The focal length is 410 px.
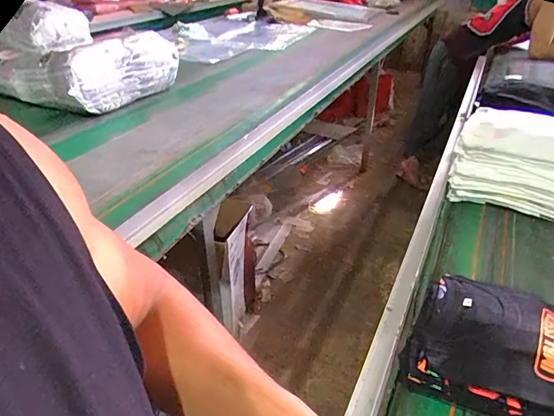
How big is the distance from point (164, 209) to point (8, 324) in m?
0.802

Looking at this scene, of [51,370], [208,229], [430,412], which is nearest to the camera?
[51,370]

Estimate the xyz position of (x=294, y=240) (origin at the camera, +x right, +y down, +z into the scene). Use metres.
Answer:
(0.097, 0.176, 2.252)

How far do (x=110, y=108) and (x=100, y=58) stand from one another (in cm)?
15.1

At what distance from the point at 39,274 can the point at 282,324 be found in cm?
164.2

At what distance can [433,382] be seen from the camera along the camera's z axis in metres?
0.539

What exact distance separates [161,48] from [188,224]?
2.533ft

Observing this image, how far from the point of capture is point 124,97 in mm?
1364

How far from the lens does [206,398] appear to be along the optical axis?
1.203 ft

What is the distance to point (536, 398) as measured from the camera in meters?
0.476

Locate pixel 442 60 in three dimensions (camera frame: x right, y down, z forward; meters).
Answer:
(0.968, -0.862, 2.429)

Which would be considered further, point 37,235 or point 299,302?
point 299,302

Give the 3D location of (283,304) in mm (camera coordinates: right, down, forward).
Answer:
(28, 430, 1852)

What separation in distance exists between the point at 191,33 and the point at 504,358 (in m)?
2.093

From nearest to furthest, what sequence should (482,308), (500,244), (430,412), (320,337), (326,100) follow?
(430,412)
(482,308)
(500,244)
(326,100)
(320,337)

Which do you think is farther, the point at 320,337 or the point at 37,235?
the point at 320,337

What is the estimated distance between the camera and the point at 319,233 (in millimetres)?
2337

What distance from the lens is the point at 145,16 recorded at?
259.3 centimetres

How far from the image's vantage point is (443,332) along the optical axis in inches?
22.55

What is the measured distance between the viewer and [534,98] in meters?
1.071

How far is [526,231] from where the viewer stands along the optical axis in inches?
34.11

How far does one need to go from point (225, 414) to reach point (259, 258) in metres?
1.768
